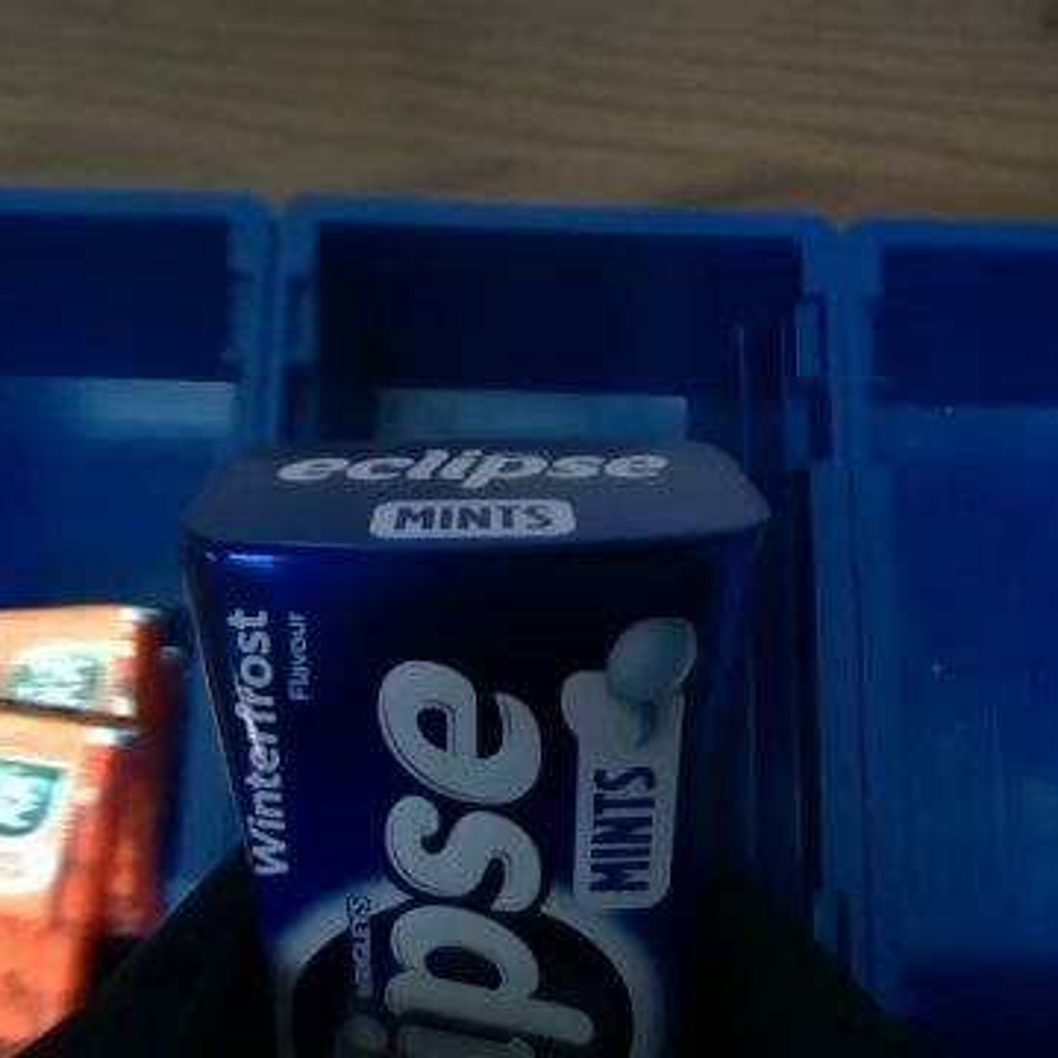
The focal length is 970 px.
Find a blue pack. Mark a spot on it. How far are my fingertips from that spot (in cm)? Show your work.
Where the fingertips would meet: pixel (506, 834), depth ≈ 9.9 cm
Blue pack: pixel (471, 601), depth ≈ 5.6 cm
Forward = object depth − fingertip depth = 5.6 − 9.9 = -4.3 cm
Right of the fingertips ≈ -0.2 cm
Down from the fingertips ≈ -2.7 cm
Straight-line distance = √(forward² + right² + down²) = √((-4.3)² + (-0.2)² + (-2.7)²) = 5.1 cm
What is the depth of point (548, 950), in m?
0.063
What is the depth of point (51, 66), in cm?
26.5
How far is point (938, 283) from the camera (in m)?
0.187
